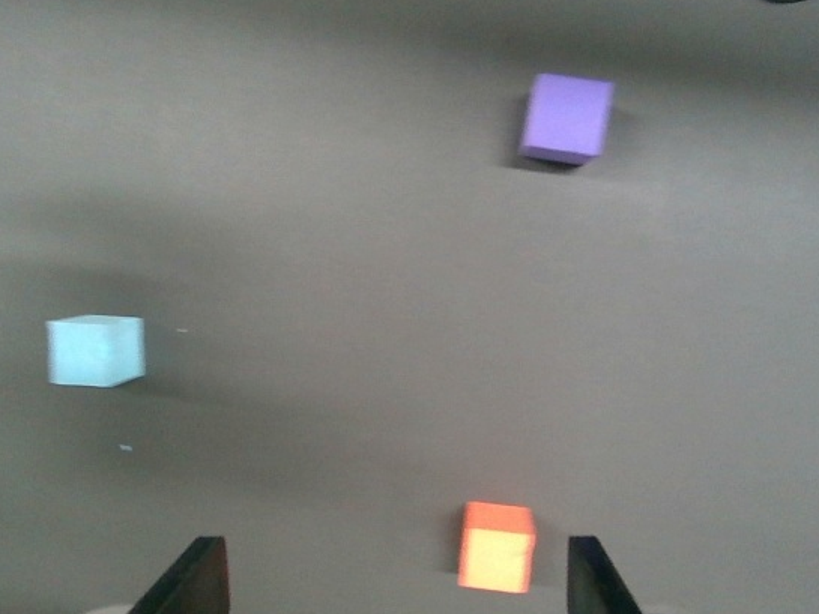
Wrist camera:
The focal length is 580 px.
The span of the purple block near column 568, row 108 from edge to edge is 6.6 cm.
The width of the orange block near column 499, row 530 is 7.0 cm.
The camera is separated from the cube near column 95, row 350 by 55.9 cm.
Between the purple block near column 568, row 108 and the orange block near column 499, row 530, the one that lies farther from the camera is the orange block.
